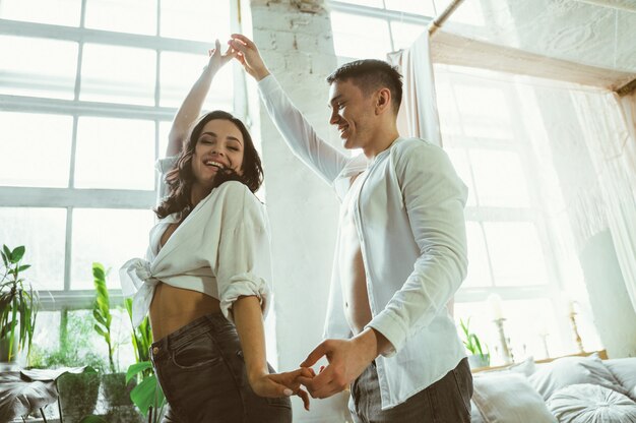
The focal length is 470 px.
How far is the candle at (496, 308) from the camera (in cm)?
328.7
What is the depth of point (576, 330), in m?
3.494
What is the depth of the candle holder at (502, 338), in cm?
322.5
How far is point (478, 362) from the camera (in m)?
3.078
